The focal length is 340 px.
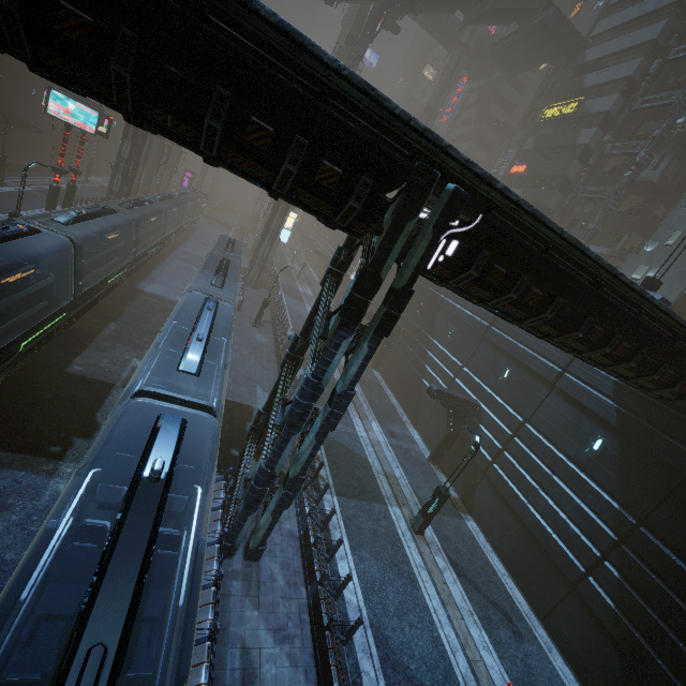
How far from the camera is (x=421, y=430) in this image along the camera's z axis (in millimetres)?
24891

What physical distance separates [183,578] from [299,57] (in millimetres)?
8907

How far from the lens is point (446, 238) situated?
7918 mm

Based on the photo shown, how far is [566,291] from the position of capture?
8547 millimetres

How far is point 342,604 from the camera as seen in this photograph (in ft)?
36.1

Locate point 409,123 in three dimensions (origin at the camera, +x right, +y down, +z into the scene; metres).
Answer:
(1.02, -3.35, 5.23)

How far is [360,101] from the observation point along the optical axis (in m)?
5.68

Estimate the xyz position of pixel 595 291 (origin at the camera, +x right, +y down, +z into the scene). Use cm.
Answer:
(630, -130, 856)

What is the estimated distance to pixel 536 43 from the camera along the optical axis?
39750 millimetres

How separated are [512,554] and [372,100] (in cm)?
1923

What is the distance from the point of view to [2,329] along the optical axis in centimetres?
1105

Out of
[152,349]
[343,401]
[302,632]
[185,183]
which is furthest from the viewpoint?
[185,183]

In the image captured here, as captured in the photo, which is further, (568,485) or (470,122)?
(470,122)

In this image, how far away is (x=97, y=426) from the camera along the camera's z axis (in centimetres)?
1385

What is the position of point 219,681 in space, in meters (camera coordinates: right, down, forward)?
(-2.88, 7.87, 7.98)

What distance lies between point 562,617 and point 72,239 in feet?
83.0

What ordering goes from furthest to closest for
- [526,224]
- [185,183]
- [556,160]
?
1. [185,183]
2. [556,160]
3. [526,224]

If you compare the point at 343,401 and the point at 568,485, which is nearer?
the point at 343,401

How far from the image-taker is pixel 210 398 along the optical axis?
12672 mm

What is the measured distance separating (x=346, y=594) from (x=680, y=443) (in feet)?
42.8

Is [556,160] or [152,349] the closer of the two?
[152,349]

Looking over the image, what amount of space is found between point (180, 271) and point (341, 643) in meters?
33.5

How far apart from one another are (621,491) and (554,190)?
30.8 metres
